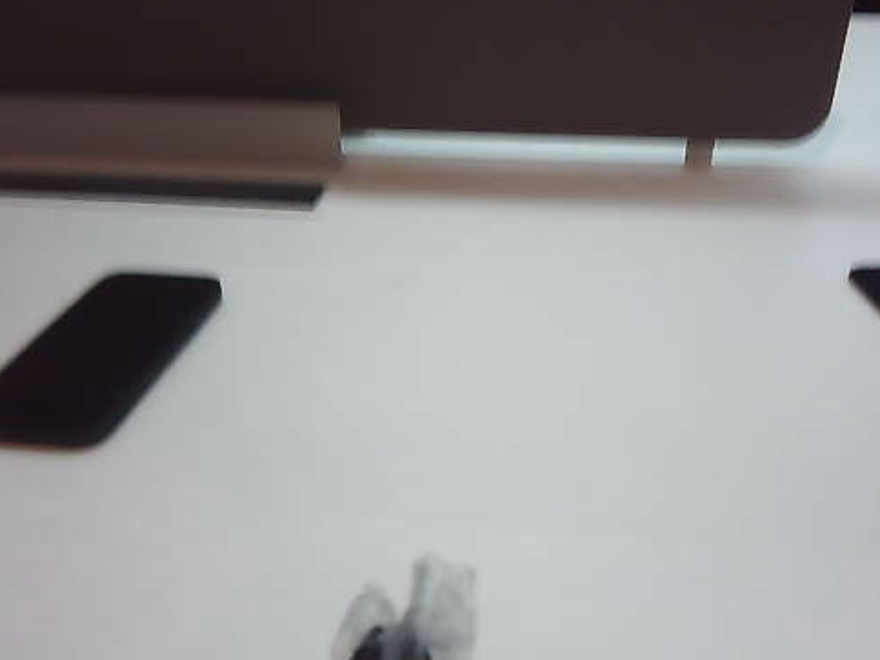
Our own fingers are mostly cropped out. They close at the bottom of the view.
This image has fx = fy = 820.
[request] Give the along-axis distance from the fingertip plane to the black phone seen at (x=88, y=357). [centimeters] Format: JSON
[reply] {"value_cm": 31}
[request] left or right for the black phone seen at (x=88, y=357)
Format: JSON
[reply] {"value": "left"}
